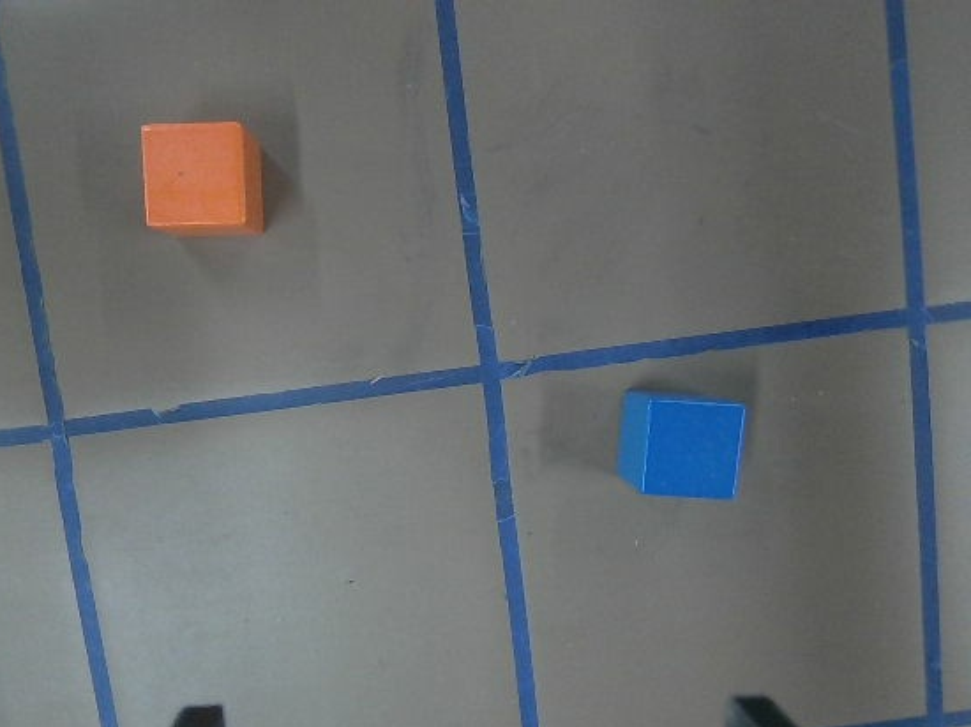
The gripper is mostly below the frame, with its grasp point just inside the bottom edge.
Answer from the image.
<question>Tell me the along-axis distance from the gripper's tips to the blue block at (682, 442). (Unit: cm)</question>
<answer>25.0 centimeters.</answer>
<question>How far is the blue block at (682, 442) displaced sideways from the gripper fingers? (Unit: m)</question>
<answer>0.122 meters right.</answer>
